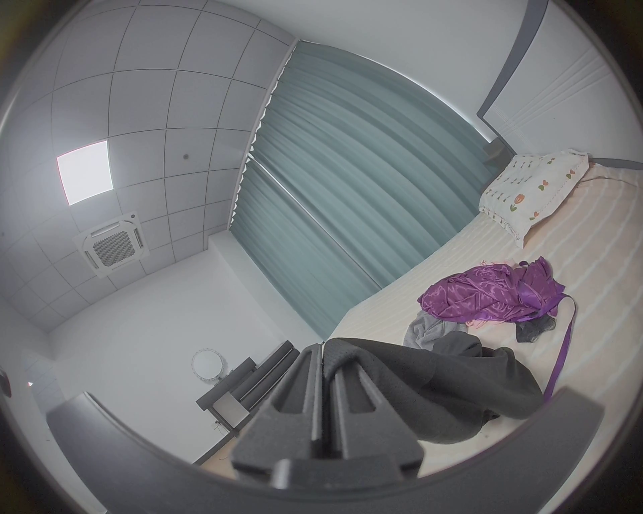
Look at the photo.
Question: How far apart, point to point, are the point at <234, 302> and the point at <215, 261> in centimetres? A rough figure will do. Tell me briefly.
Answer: About 93 centimetres, straight-line.

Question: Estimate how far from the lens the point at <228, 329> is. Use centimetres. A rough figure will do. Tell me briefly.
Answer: Roughly 253 centimetres.

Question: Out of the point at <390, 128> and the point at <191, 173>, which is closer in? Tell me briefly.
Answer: The point at <390, 128> is nearer the lens.

